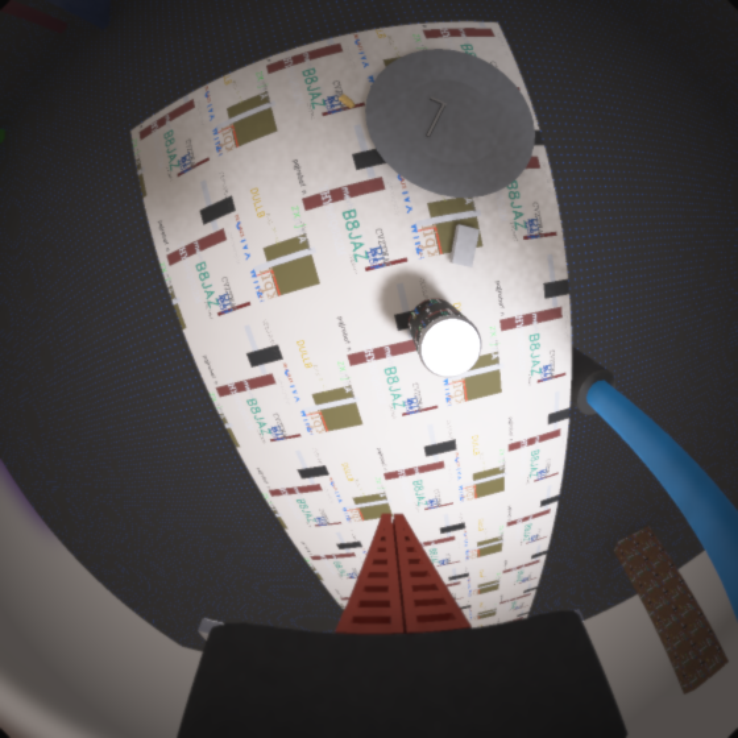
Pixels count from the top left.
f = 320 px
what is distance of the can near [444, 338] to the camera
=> Approximately 13.4 inches.
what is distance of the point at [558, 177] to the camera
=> Approximately 35.8 inches.
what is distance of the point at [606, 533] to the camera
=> Approximately 67.3 inches.
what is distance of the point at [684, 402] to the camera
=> Approximately 50.3 inches.
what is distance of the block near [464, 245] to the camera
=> Approximately 15.3 inches.
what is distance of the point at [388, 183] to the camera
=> Approximately 14.7 inches.
